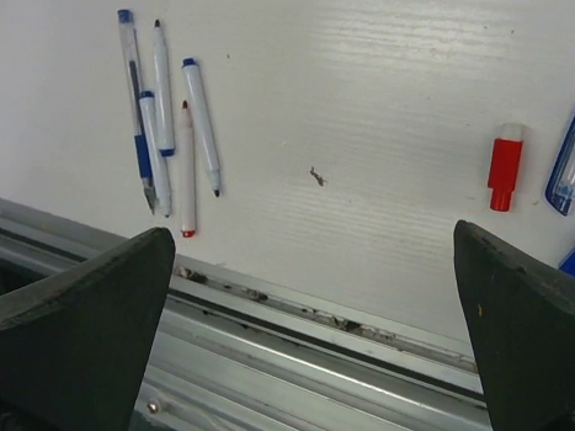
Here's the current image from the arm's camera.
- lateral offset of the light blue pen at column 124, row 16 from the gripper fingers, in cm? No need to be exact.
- Left 13 centimeters.
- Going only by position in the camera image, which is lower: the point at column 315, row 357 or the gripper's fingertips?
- The point at column 315, row 357.
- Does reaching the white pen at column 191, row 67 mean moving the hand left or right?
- Left.
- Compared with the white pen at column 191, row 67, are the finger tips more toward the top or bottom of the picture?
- Bottom.
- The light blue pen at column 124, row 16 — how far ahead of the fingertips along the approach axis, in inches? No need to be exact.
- 8 inches.
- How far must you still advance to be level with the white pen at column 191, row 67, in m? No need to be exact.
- 0.16 meters.
